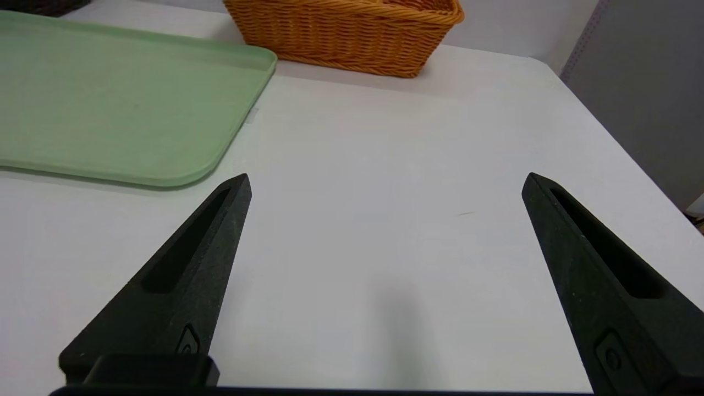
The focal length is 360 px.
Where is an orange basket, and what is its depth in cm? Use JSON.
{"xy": [370, 36], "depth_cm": 41.2}
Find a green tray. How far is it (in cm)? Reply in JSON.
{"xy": [128, 100], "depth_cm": 33.5}
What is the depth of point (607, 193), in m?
0.321
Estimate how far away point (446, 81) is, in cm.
46.7
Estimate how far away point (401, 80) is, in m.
0.449
